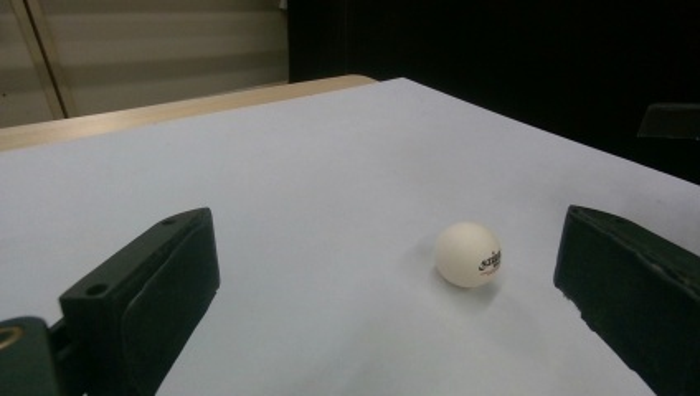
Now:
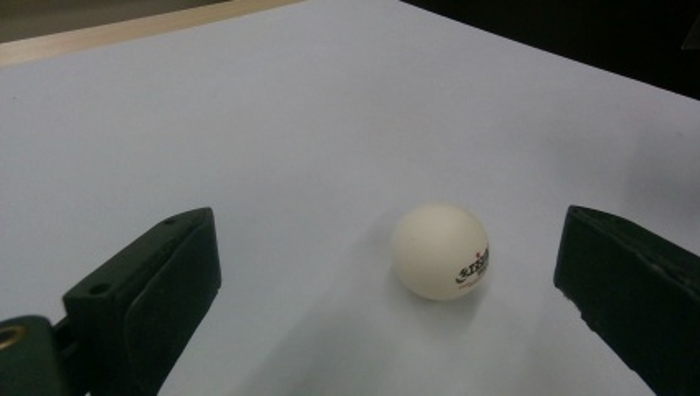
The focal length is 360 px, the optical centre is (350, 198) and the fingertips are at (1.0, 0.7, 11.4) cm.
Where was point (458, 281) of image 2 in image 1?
[480, 269]
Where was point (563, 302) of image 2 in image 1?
[564, 302]
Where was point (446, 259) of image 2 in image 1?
[472, 253]
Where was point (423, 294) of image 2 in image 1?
[454, 281]
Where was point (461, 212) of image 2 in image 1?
[483, 228]
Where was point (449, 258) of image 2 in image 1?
[474, 253]
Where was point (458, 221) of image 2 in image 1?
[479, 232]
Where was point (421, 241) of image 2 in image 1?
[455, 242]
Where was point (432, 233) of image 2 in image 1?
[463, 237]
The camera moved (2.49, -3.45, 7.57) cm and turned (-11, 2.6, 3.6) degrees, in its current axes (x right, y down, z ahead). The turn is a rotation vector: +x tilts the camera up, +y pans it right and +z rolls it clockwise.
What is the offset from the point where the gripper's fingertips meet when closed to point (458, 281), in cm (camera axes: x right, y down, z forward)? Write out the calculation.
In image 1: (480, 269)
Lens distortion: small
Corrected for the turn = (480, 269) rotated by (11, -2.6, -3.6) degrees = (462, 191)
Shift in y = 191 - 281 = -90 px
Pixels from centre = 191 - 198 = -7 px
Depth = (focal length × move down - pixels from centre × move ahead) / shift = (360 × (-3.45) - (-7) × 7.57) / (-90) = (-1242 - (-52.99)) / (-90) = -1189.01 / (-90) = 13.2 cm
Right of the camera = (x - centre x) × depth / focal length = (458 - 350) × 13.2 / 360 = 4.0 cm
Down from the camera = (y - centre y) × depth / focal length = (281 - 198) × 13.2 / 360 = 3.0 cm
Offset = (right, down, depth) - fingertips = (4.0, 3.0, 13.2) - (1.0, 0.7, 11.4) = (3.0, 2.3, 1.8) cm
Would closing now pinch that exact spot? no
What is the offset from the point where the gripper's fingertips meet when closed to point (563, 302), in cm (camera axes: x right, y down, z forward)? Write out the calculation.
In image 1: (564, 302)
Lens distortion: small
Corrected for the turn = (564, 302) rotated by (11, -2.6, -3.6) degrees = (540, 216)
Shift in y = 216 - 302 = -86 px
Pixels from centre = 216 - 198 = 18 px
Depth = (focal length × move down - pixels from centre × move ahead) / shift = (360 × (-3.45) - 18 × 7.57) / (-86) = (-1242 - 136.26) / (-86) = -1378.26 / (-86) = 16.0 cm
Right of the camera ≈ 9.6 cm
Down from the camera ≈ 4.7 cm
Offset = (right, down, depth) - fingertips = (9.6, 4.7, 16.0) - (1.0, 0.7, 11.4) = (8.6, 4.0, 4.6) cm
Would closing now pinch that exact spot? no
